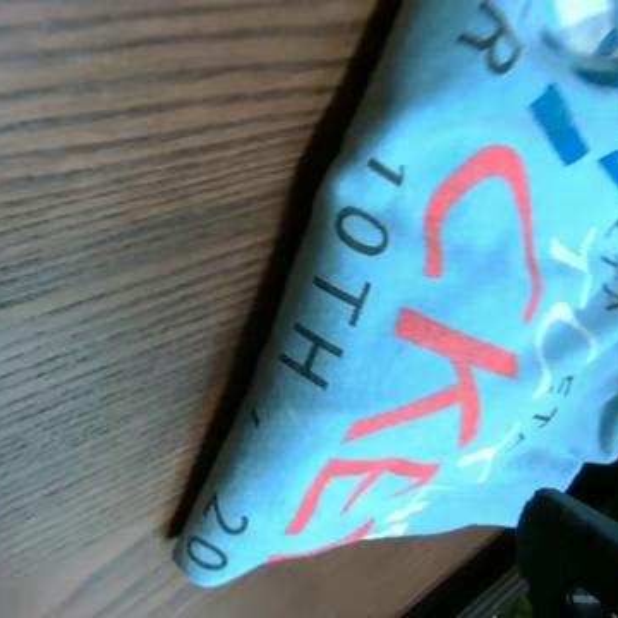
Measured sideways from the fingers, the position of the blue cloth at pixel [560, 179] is 3.7 inches to the right.
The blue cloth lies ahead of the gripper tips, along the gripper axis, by 3.9 inches.
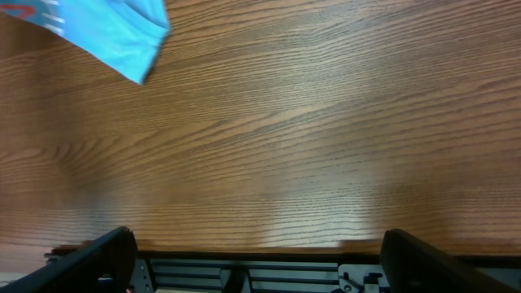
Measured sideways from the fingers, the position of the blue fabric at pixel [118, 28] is 8.0 inches to the left.
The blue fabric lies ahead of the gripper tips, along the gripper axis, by 13.4 inches.
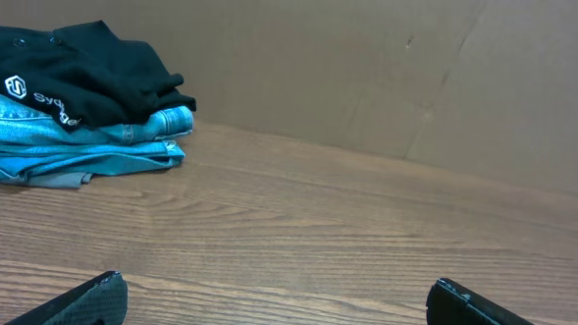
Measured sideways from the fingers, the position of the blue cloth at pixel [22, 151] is 10.2 inches to the left.
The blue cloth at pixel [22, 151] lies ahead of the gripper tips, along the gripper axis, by 8.8 inches.
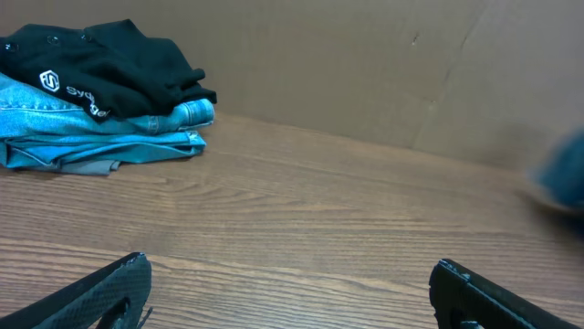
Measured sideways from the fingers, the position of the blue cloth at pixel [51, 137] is 10.3 inches to the left.
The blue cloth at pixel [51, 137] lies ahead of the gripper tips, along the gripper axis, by 8.9 inches.
